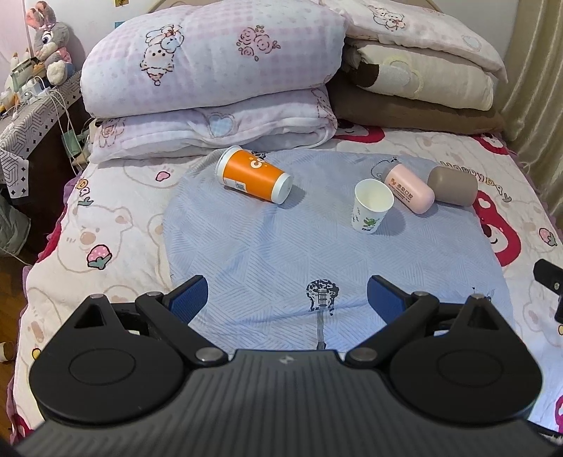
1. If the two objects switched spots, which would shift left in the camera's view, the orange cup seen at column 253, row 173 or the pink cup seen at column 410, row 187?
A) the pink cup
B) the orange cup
A) the pink cup
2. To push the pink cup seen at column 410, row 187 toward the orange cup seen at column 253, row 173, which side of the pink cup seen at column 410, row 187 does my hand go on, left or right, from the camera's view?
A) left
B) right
B) right
